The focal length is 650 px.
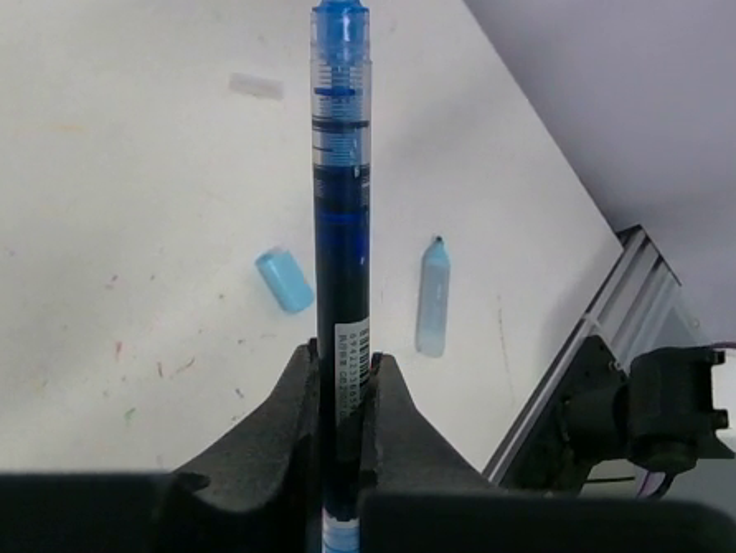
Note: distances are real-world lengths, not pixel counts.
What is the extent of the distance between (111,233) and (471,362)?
0.297 m

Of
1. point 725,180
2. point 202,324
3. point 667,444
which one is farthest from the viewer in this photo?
point 725,180

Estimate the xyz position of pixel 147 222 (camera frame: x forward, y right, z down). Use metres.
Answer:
(0.406, -0.138, -0.034)

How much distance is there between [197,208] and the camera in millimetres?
429

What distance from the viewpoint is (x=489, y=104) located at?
0.646 metres

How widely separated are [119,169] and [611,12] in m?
0.500

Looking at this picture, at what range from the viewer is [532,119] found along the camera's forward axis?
0.687 meters

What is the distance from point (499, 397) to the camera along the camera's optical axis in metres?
0.543

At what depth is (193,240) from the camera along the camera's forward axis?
421 millimetres

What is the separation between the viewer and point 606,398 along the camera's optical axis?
1.731ft

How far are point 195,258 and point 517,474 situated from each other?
0.304 m

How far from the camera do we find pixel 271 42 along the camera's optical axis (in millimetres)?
505

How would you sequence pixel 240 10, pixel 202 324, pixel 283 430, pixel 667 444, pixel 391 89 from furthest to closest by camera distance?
pixel 391 89 > pixel 240 10 > pixel 667 444 > pixel 202 324 > pixel 283 430

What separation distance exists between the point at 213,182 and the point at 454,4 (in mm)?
363

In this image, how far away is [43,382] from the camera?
0.346m

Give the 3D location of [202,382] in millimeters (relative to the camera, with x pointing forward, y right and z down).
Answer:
(397, -102, 65)

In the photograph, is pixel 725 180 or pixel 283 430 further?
pixel 725 180

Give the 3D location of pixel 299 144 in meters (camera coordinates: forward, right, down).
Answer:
(0.493, -0.052, -0.100)

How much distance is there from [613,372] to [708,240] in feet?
0.700

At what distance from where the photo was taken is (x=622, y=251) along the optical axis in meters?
0.722

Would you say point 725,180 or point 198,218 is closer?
point 198,218

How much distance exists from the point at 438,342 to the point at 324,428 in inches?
16.68

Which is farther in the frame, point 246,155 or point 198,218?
point 246,155
